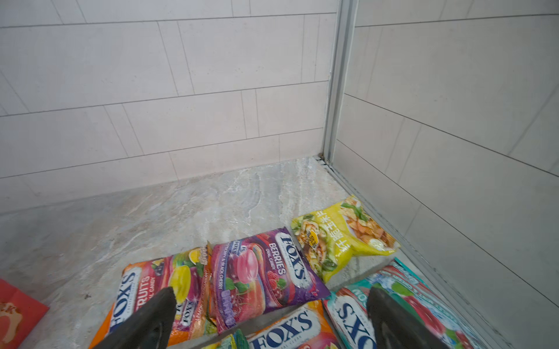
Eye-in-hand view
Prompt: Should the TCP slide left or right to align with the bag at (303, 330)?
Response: right

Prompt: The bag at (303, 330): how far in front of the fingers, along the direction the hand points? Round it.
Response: around 7 cm

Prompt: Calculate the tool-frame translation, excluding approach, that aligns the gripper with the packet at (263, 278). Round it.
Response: left 1 cm and down 14 cm

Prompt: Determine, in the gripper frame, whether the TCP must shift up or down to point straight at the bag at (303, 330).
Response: down

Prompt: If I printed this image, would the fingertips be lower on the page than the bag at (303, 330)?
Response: no

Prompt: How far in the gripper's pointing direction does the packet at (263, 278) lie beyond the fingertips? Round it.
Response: around 13 cm

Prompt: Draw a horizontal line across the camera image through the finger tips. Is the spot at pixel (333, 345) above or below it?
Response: below

